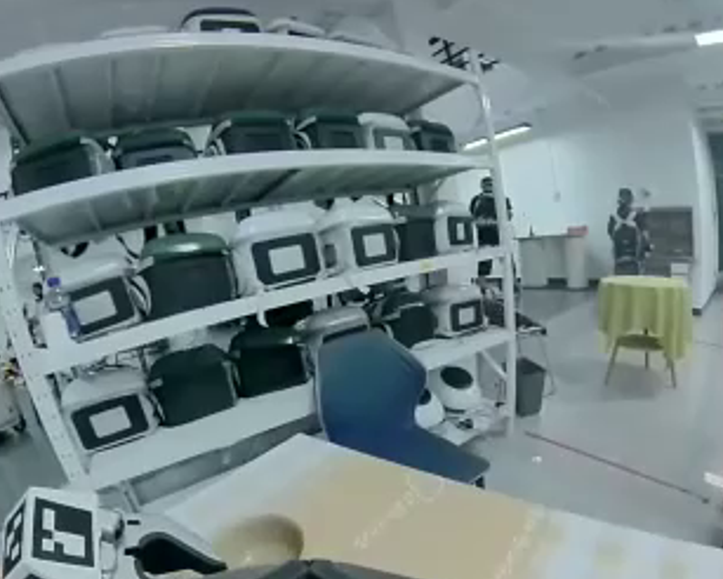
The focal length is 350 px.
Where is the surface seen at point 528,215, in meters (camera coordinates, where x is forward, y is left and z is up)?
(5.265, -2.462, 1.159)

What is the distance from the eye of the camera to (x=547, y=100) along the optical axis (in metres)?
4.645

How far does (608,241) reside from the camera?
4.446 meters

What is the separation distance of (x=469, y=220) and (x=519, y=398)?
1.062 m

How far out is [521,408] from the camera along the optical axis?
2.003 metres

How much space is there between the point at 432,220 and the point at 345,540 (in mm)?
1514

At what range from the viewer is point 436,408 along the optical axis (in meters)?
1.598

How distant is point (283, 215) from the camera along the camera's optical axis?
120.0cm

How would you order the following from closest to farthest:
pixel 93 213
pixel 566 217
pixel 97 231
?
pixel 93 213
pixel 97 231
pixel 566 217

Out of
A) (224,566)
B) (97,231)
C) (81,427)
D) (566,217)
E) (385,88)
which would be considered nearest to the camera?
(224,566)

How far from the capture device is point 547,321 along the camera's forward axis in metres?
3.814

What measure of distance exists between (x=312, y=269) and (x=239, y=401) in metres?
0.552

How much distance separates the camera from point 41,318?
2.438 feet

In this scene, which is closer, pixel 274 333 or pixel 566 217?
pixel 274 333

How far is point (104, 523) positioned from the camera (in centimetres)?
20.7

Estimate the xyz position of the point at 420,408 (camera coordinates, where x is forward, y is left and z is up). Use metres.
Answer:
(1.562, -0.280, -0.533)

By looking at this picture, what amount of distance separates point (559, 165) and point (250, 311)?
17.098ft

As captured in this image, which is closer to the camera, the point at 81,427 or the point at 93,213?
the point at 81,427

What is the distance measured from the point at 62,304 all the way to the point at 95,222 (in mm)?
451

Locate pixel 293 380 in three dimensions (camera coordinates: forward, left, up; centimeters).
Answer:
(130.9, 26.0, -34.3)

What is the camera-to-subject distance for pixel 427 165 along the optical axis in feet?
4.961

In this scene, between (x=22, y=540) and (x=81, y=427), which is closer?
(x=22, y=540)

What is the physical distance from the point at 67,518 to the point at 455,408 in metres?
1.767
